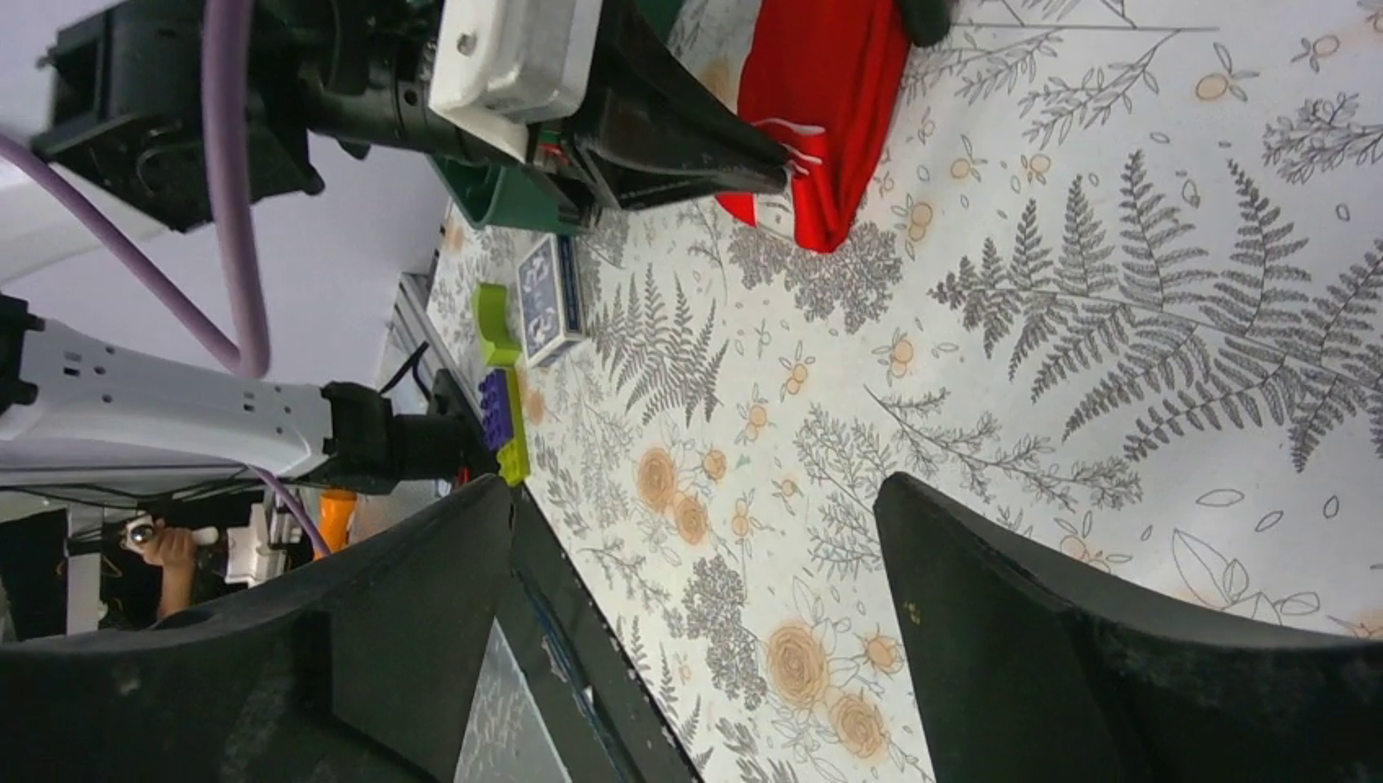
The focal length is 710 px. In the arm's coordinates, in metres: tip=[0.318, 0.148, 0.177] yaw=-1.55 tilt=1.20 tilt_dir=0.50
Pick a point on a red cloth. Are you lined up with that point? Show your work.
Red cloth: pixel (827, 49)
Going straight down, the gripper lands at: (1058, 477)
Gap right in the picture ≈ -0.084 m
Gap up in the picture ≈ 0.198 m
Picture right, in the arm's axes = (cos(yaw), sin(yaw)) = (cos(-1.55), sin(-1.55)) = (0.021, -1.000)
Picture up, in the arm's axes = (-sin(yaw), cos(yaw)) = (1.000, 0.021)
Move = gap right · picture right + gap up · picture up = -0.084 · (0.021, -1.000) + 0.198 · (1.000, 0.021) = (0.196, 0.088) m
Target = tip + move = (0.318, 0.148) + (0.196, 0.088) = (0.514, 0.236) m
Length of the move = √(0.196² + 0.088²) = 0.215 m
Lined up (within 0.02 m)? 0.215 ≥ 0.02, so no
